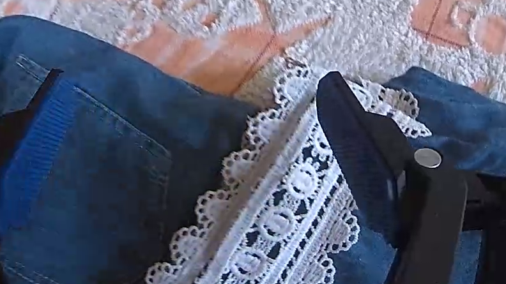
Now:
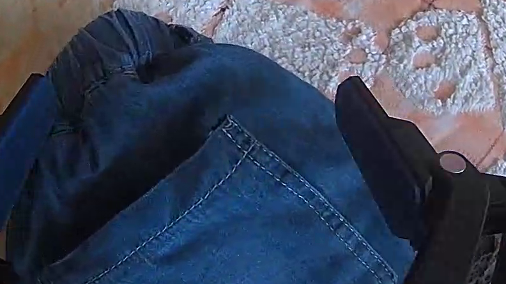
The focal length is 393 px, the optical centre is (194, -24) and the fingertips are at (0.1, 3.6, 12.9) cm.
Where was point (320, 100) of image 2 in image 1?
[88, 40]
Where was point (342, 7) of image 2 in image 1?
out of view
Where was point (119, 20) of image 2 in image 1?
out of view
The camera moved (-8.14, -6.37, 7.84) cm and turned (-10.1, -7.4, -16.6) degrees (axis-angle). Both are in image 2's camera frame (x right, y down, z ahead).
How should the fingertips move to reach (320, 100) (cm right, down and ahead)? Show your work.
In image 1: (88, 40)
Lens distortion: too large to triangulate
Depth by eye ~ 13.6 cm
Right of the camera ~ 4.7 cm
Down from the camera ~ 4.6 cm
Offset = (right, down, depth) - fingertips = (4.7, 4.6, 13.6) - (0.1, 3.6, 12.9) = (4.6, 1.0, 0.7) cm
Between the fingers? maybe
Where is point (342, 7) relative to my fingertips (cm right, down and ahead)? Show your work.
In image 1: out of view, so can't triangulate
Depth by eye ~ 19.3 cm
Right of the camera ~ 7.6 cm
Down from the camera ~ 1.6 cm
Offset = (right, down, depth) - fingertips = (7.6, 1.6, 19.3) - (0.1, 3.6, 12.9) = (7.5, -2.0, 6.4) cm
Between the fingers? no
